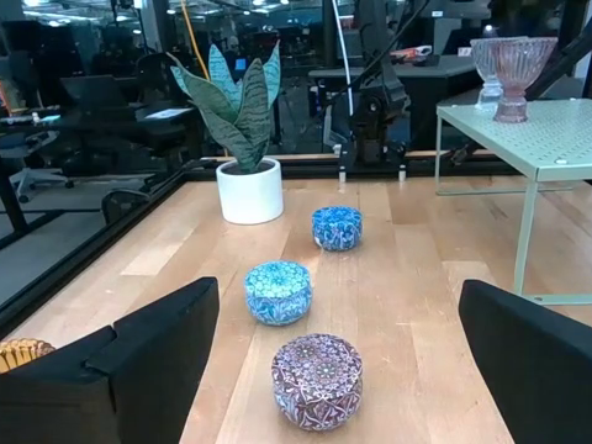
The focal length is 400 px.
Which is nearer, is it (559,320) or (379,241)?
(559,320)

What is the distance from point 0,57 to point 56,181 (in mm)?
1325

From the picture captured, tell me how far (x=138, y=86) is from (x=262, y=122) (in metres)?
2.23

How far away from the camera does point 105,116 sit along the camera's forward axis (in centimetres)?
212.1

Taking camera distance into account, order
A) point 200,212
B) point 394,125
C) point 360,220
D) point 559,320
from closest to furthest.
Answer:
point 559,320 < point 360,220 < point 200,212 < point 394,125

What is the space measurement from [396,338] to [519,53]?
34.9cm

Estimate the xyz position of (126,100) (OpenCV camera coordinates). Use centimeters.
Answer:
(-96.4, -69.0, 227.7)

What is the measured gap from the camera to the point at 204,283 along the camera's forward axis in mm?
100

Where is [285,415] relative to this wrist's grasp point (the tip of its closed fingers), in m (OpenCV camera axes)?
(-0.019, 0.117, 0.172)

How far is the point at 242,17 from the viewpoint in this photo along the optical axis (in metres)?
2.59

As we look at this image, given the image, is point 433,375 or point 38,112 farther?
point 38,112

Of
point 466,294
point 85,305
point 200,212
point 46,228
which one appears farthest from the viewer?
point 46,228

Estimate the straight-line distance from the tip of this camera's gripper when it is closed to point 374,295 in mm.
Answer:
310

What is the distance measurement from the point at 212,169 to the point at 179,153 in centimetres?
215.1

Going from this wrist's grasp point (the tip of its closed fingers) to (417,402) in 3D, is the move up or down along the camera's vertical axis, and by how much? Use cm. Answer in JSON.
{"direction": "down", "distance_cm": 11.0}

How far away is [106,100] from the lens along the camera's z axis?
2.23 metres

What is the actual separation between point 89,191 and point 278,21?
219.4 cm

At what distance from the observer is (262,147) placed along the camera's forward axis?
57.3 cm

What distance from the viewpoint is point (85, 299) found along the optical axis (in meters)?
0.43

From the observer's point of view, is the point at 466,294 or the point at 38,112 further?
the point at 38,112

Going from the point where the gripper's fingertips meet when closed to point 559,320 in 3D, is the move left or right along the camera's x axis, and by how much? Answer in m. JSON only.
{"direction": "right", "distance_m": 0.041}

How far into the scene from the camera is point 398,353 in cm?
33.1

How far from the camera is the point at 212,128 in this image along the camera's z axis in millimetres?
538

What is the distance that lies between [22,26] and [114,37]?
581 mm

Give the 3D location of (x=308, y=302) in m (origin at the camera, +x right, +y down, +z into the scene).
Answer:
(0.012, 0.076, 0.375)

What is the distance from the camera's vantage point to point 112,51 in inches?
119.82

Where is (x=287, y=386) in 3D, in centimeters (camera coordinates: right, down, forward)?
(-0.5, 11.0, 26.4)
